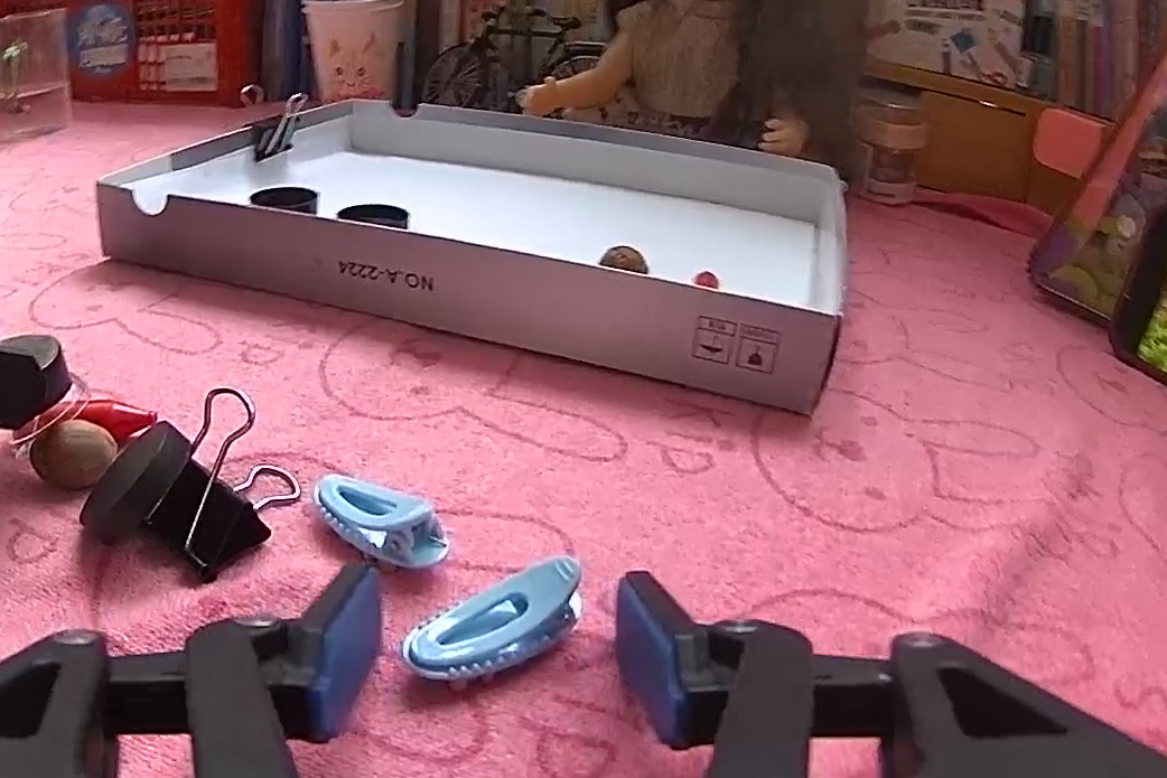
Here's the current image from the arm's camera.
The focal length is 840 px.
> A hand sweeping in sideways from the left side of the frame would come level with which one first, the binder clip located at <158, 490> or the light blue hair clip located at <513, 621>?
the binder clip
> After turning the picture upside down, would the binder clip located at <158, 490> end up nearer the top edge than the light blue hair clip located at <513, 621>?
no
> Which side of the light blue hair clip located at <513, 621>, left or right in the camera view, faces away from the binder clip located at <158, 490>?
right
